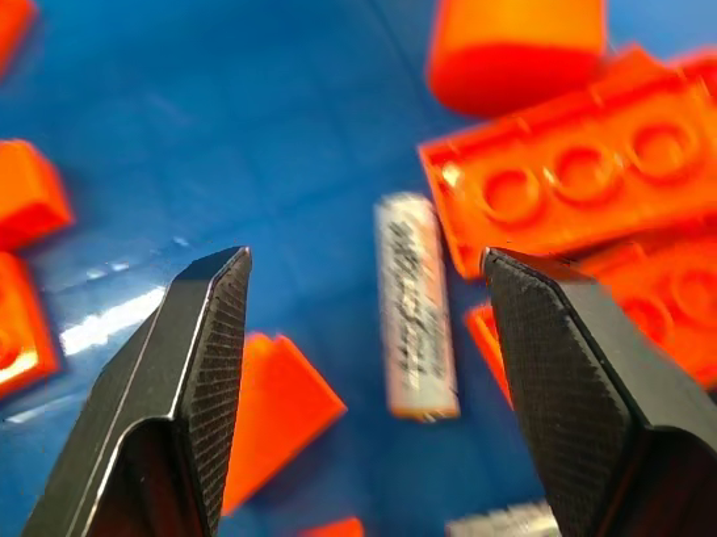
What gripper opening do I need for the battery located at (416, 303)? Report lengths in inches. 0.6 in.
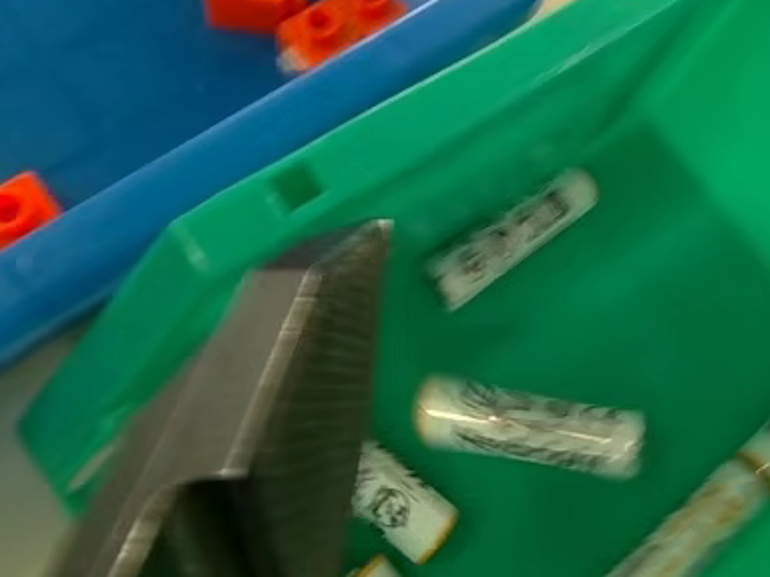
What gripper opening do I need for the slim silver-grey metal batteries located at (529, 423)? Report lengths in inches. 0.6 in.
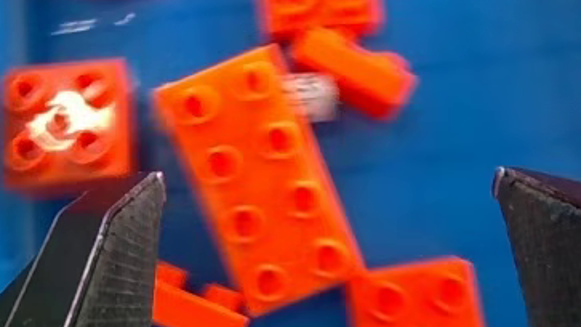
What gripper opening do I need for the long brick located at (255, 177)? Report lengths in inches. 1.2 in.
